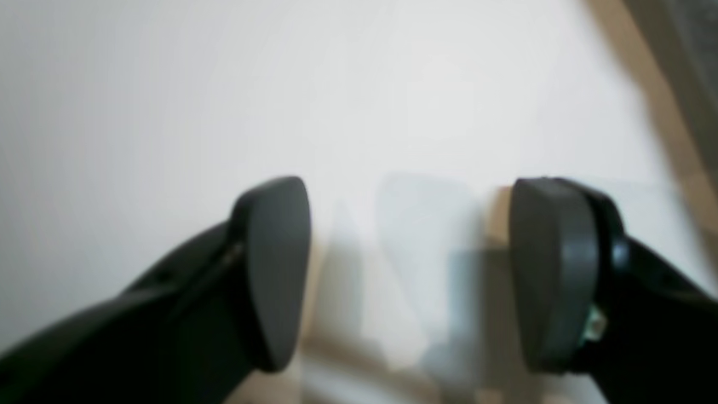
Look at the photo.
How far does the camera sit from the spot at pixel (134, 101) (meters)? The spot at pixel (134, 101) sits about 0.193 meters away.
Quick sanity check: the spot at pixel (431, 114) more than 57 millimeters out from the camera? yes
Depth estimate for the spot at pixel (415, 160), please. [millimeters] 134 millimeters.
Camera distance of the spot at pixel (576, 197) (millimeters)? That's 76 millimeters.
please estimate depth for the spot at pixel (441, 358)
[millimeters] I'd estimate 144 millimeters.
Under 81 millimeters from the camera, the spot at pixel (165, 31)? no
